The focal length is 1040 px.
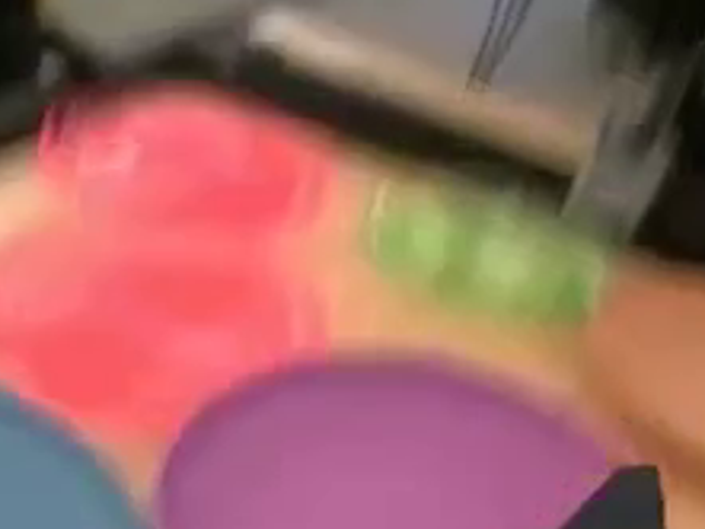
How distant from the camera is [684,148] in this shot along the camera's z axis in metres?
0.637

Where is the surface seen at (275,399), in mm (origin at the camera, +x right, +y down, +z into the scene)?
(-30, 58, 451)

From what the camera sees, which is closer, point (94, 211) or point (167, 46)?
point (94, 211)

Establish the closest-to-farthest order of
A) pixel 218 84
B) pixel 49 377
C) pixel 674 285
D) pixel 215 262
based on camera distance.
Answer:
pixel 49 377 < pixel 215 262 < pixel 674 285 < pixel 218 84

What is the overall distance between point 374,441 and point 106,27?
2.670 meters

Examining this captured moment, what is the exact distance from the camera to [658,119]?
65.6 cm

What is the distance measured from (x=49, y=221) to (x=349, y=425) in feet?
0.662

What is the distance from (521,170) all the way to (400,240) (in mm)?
150

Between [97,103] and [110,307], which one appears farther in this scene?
[97,103]

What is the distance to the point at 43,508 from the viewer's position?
37.8 cm

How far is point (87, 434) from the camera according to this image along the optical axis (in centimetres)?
43.2

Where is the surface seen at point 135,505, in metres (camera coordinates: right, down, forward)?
(-0.078, 0.090, 0.403)

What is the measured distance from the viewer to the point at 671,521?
43.9 cm

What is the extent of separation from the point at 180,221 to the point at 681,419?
0.936ft

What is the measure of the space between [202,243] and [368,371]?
0.469ft

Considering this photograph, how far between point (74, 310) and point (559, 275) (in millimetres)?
263

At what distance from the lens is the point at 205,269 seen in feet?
1.810

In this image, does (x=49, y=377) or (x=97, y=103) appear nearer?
(x=49, y=377)

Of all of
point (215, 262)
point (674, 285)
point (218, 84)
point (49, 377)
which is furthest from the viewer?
point (218, 84)

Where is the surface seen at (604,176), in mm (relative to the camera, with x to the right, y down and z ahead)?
(169, -60, 685)

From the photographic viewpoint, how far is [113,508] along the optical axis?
0.377 meters

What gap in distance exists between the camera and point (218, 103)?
72.6 centimetres

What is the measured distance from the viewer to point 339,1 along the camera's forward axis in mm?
3476
